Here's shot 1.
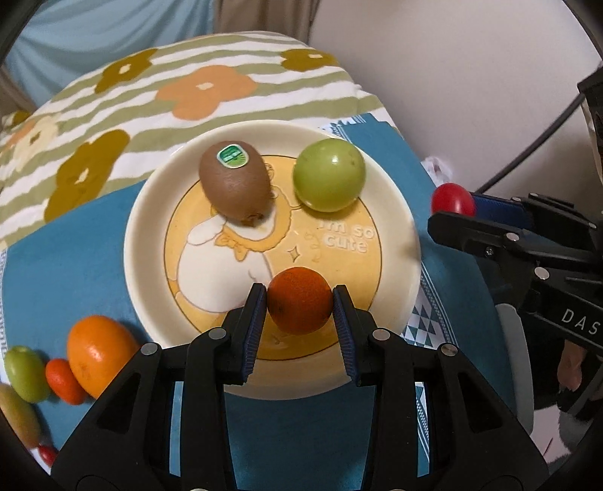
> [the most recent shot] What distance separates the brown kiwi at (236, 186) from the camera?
14.3 cm
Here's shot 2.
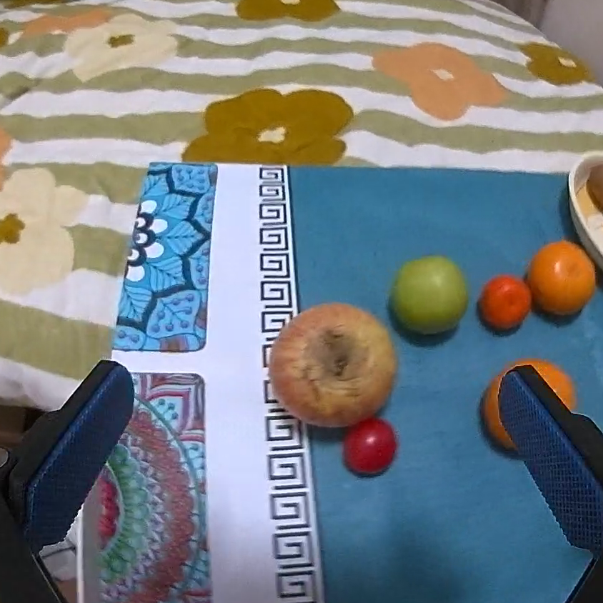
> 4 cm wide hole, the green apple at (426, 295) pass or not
No
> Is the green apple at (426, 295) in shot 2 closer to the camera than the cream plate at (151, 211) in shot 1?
No
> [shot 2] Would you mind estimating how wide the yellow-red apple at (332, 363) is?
7.0 cm
